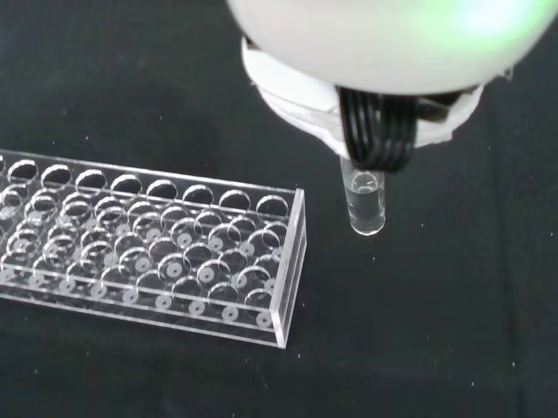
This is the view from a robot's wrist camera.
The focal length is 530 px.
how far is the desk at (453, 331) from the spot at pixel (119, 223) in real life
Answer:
0.251 m
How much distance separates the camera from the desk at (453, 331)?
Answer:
0.353 m
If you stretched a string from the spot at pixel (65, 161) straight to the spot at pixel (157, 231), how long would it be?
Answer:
0.101 m
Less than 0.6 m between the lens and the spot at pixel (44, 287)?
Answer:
yes
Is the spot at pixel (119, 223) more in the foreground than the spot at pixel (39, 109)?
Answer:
yes
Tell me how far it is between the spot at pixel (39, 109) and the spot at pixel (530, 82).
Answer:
0.424 m
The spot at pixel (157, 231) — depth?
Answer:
0.398 m
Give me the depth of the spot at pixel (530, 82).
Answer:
0.459 m
